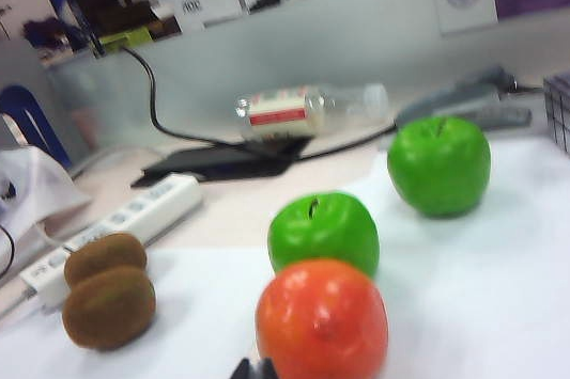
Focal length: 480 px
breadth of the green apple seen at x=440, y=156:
3 in
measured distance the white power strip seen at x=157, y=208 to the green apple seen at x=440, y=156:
12 in
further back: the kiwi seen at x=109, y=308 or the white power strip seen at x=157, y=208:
The white power strip
